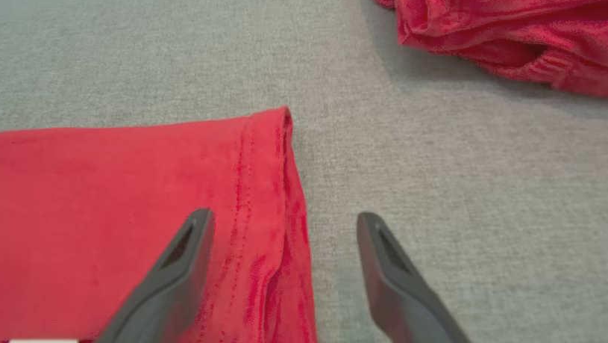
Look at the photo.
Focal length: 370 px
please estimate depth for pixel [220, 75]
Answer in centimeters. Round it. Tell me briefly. Estimated at 20 centimetres.
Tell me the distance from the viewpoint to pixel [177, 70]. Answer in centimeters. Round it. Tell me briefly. Roughly 21 centimetres.
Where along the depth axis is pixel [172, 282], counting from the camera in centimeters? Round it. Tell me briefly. Looks like 8 centimetres.
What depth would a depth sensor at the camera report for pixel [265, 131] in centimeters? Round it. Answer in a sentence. That's 15 centimetres.
